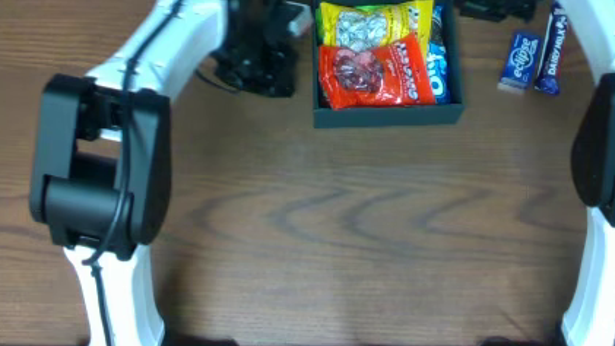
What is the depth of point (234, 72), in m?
0.805
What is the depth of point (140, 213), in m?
0.507
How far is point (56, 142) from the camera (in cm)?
50.3
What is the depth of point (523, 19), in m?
0.822
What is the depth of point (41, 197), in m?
0.513
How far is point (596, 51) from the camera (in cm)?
57.7
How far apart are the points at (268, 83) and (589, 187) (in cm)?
39.7
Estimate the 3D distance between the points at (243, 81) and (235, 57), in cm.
5.8
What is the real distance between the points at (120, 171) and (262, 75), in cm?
33.7
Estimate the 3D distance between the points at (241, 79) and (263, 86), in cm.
3.3
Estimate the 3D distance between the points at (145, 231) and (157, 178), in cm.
4.2
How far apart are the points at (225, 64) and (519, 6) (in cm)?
36.6
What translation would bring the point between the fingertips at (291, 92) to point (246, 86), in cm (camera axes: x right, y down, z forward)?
-5.2, -0.5, -8.1
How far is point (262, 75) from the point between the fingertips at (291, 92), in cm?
10.3
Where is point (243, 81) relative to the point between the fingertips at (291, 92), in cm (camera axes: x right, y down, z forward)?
-5.4, -1.2, -8.7
